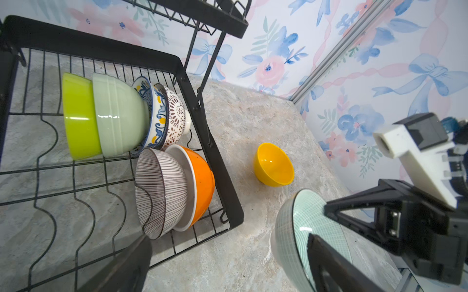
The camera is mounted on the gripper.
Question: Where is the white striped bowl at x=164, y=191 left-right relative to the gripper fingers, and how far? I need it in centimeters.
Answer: left 7.1 centimeters

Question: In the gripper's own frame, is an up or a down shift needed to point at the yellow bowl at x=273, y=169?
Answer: down

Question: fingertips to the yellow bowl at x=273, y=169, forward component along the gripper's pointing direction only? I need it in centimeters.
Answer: 29.7 centimeters

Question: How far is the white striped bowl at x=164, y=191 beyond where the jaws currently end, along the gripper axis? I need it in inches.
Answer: 3.0 inches

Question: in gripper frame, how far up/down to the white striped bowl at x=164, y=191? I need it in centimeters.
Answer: down 3.1 centimeters

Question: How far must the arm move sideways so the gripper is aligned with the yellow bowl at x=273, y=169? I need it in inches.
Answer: right 4.5 inches

